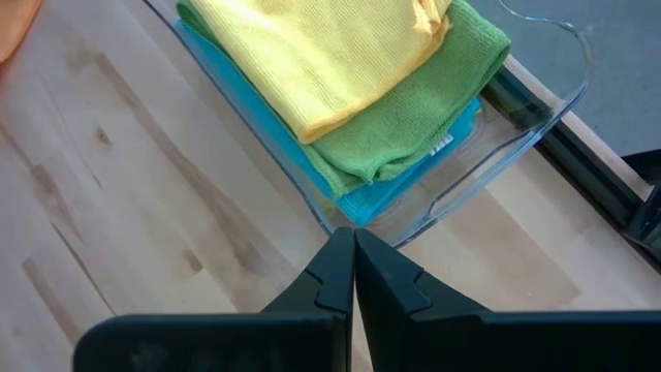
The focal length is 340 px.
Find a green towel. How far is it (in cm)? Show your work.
Location: (364, 154)
Edges: (330, 184), (494, 27)
Size in the image = √((494 − 330)² + (184 − 27)²) = 227 px
Real size ≈ 14.3 cm
Distance = focal length × real size ÷ size in the image = 340 × 14.3 ÷ 227 = 21.4 cm
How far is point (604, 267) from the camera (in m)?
0.256
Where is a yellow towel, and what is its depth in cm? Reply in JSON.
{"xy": [324, 53], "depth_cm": 22.9}
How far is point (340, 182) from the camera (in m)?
0.213
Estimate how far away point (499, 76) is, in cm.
26.4
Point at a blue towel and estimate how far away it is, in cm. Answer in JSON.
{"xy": [368, 200], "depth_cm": 22.0}
